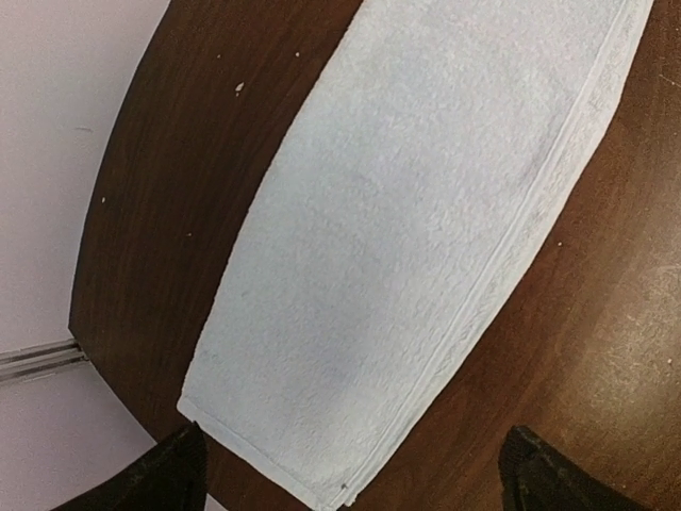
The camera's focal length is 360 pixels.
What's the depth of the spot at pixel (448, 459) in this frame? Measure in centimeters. 20.8 cm.
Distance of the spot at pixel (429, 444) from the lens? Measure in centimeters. 21.2 cm.
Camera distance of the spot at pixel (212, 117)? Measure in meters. 0.266 m.
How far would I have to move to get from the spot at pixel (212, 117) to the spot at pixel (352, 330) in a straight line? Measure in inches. 8.1 in.
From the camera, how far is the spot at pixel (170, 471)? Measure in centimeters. 7.2 cm.
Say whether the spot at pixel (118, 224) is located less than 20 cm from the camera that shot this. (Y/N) N.
